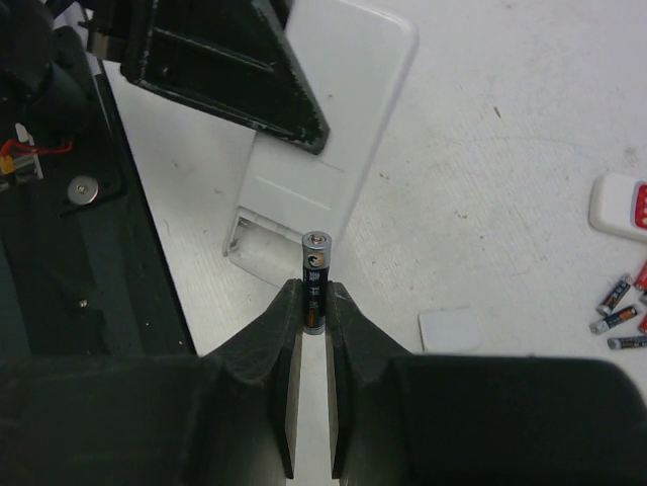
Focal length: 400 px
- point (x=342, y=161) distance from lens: 169 mm
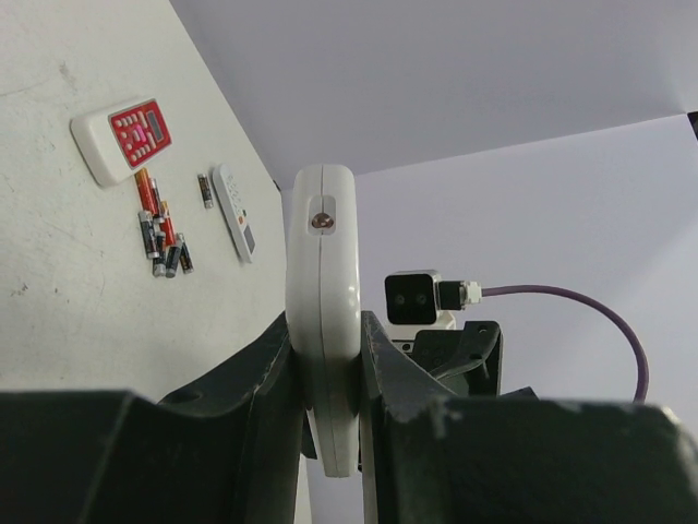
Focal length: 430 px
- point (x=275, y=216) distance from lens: 876 mm
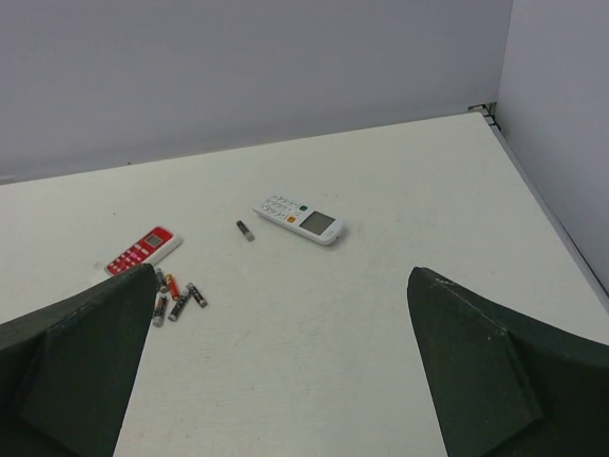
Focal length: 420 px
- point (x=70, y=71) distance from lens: 681 mm
